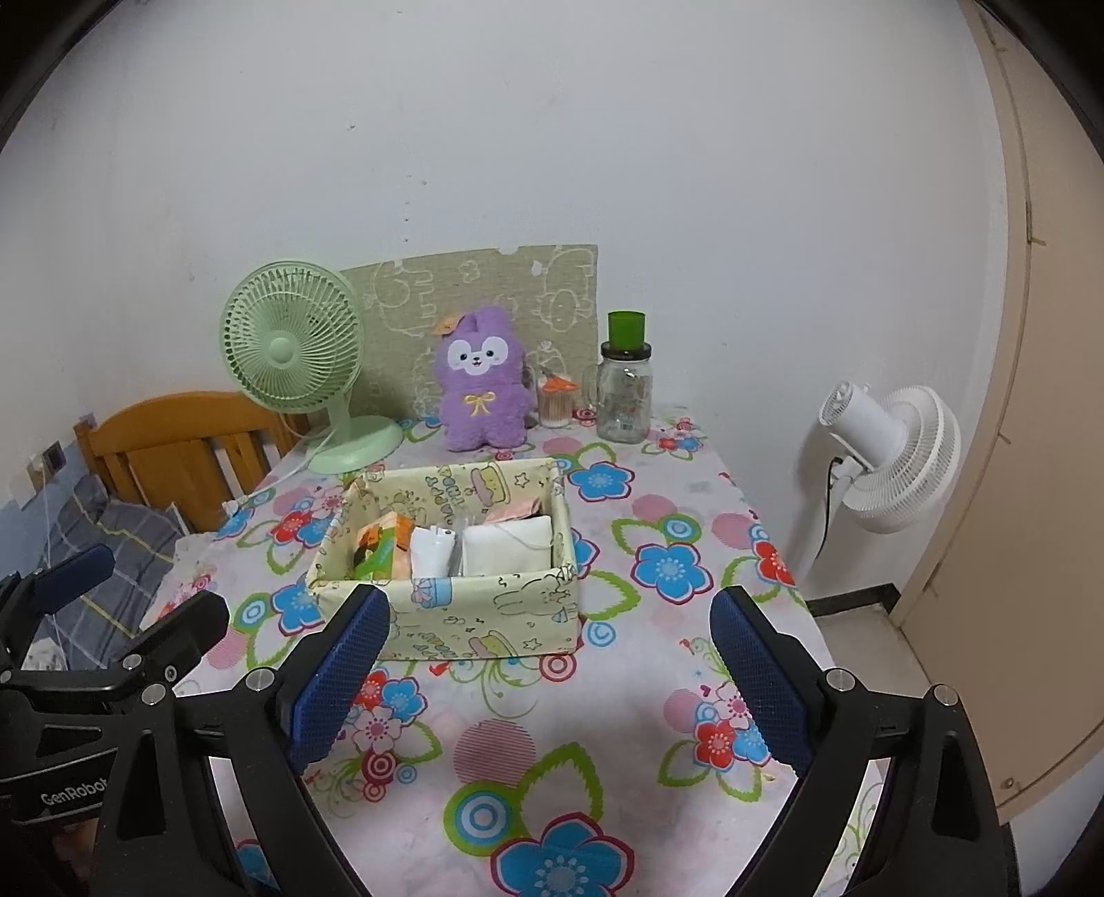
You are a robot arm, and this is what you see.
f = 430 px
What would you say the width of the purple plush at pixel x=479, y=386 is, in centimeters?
About 12.9 cm

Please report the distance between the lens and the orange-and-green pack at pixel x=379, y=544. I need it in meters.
About 0.322 m

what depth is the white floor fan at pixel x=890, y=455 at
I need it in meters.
About 0.555 m

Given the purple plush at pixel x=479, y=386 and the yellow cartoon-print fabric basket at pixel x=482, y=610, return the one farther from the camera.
The purple plush

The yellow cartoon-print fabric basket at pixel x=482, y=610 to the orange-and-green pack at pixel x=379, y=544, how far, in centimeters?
About 10.8 cm

